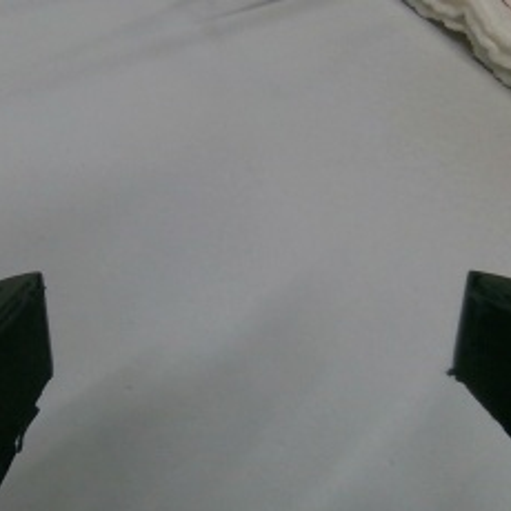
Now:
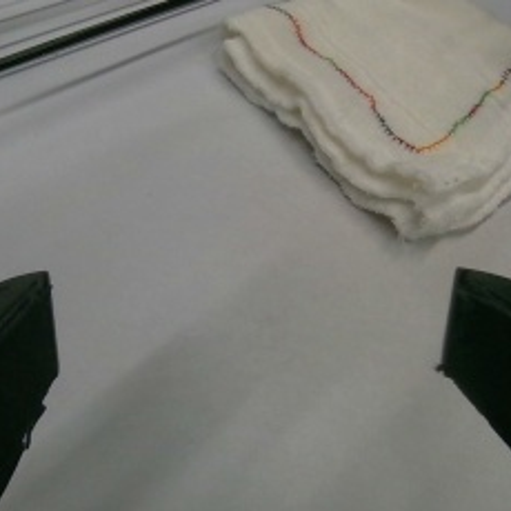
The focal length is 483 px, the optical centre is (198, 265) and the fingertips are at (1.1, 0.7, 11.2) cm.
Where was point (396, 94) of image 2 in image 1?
out of view
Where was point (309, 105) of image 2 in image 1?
[472, 11]
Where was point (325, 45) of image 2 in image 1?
out of view
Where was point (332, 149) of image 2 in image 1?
[489, 43]
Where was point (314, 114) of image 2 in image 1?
[475, 18]
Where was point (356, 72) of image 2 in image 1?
out of view
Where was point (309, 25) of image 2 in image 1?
out of view
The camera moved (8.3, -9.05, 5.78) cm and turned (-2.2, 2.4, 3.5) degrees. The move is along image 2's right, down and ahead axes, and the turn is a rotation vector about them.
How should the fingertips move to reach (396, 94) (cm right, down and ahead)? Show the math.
Match in image 1: out of view, so can't triangulate
Estimated depth ≈ 21.5 cm
Right of the camera = (x - centre x) × depth / focal length = (396 - 198) × 21.5 / 483 = 8.8 cm
Down from the camera = (y - centre y) × depth / focal length = (94 - 265) × 21.5 / 483 = -7.6 cm
Offset = (right, down, depth) - fingertips = (8.8, -7.6, 21.5) - (1.1, 0.7, 11.2) = (7.7, -8.3, 10.3) cm
Between the fingers? no
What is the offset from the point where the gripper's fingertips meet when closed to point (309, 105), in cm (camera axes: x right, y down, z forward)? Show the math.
Match in image 1: (472, 11)
Lens distortion: small
Without the rotation = (472, 11) rotated by (2.2, -2.4, -3.5) degrees = (435, -23)
Parallax in y = -23 - 105 = -128 px
Pixels from centre = -23 - 265 = -288 px
Depth = (focal length × move down - pixels from centre × move ahead) / parallax = (483 × (-9.05) - (-288) × 5.78) / (-128) = (-4371.15 - (-1664.64)) / (-128) = -2706.51 / (-128) = 21.1 cm
Right of the camera = (x - centre x) × depth / focal length = (309 - 198) × 21.1 / 483 = 4.8 cm
Down from the camera = (y - centre y) × depth / focal length = (105 - 265) × 21.1 / 483 = -7.0 cm
Offset = (right, down, depth) - fingertips = (4.8, -7.0, 21.1) - (1.1, 0.7, 11.2) = (3.7, -7.7, 9.9) cm
Between the fingers? no
